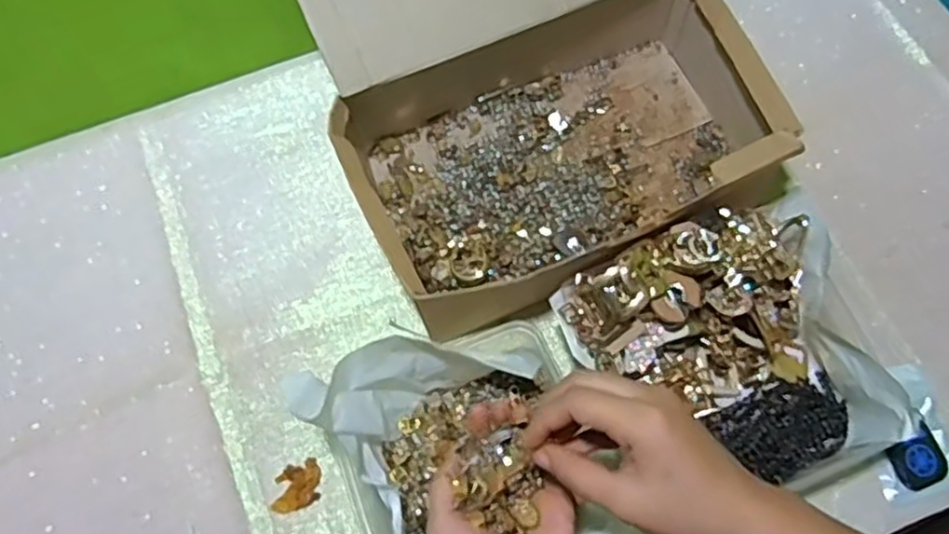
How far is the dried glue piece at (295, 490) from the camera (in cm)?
55.0
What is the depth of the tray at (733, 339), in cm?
53.9
